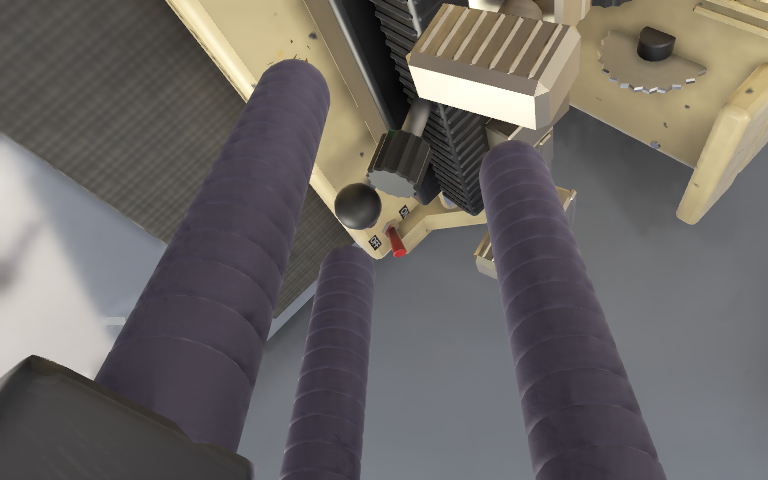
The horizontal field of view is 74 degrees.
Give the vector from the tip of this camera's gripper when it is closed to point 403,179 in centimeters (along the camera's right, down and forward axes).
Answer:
(0.8, -0.8, 8.5)

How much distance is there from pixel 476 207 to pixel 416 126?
0.353ft

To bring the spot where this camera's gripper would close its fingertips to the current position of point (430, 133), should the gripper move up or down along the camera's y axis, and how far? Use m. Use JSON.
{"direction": "up", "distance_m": 0.040}

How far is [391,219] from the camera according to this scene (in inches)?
15.78

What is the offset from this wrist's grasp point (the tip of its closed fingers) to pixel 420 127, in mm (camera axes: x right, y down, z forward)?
(17, -35, 101)

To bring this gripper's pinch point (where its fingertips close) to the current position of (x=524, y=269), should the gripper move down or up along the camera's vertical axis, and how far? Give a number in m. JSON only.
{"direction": "down", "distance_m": 0.024}

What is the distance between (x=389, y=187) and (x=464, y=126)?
0.060 m

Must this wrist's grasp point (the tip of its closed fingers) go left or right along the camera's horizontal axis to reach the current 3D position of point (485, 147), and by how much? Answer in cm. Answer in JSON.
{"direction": "right", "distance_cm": 5.8}

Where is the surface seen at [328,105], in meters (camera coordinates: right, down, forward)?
(-0.013, -0.031, 0.115)

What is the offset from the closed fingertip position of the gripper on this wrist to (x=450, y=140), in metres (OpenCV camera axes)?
(0.035, -0.034, 0.128)

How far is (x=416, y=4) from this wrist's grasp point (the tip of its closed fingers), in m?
0.090

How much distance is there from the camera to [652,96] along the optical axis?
33.7 cm

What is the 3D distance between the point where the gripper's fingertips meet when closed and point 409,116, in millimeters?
110

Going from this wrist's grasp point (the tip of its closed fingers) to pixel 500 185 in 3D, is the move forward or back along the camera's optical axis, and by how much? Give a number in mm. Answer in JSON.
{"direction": "back", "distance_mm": 26}

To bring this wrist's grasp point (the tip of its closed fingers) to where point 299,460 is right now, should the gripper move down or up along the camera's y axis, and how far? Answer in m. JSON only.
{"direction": "down", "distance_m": 0.063}

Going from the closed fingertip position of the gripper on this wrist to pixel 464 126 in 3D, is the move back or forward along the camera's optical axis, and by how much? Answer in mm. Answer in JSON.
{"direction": "forward", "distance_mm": 125}

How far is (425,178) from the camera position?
1.089 ft

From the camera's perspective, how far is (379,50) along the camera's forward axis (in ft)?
0.784

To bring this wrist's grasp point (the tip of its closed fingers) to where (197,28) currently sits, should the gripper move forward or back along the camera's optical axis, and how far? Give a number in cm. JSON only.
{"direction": "forward", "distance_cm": 7.8}
